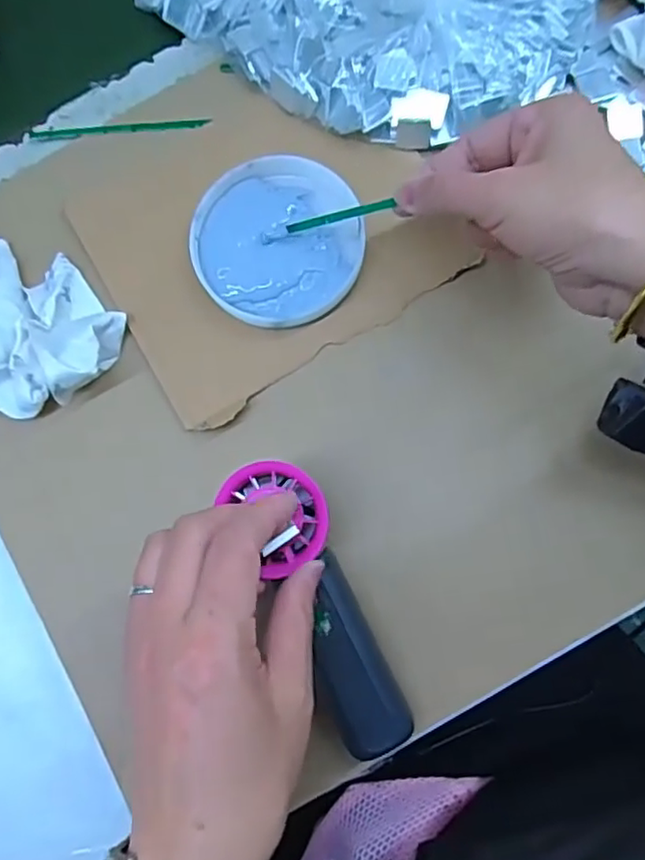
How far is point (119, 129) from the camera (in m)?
0.404
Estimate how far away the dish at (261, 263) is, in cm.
37.7
